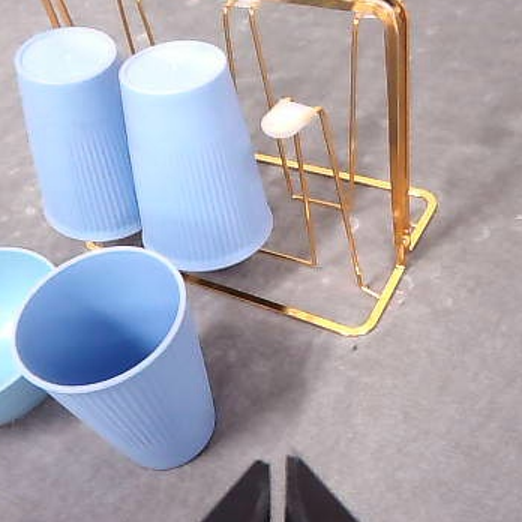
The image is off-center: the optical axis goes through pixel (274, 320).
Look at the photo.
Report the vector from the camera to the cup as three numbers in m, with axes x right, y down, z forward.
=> (-0.085, 0.020, 0.373)
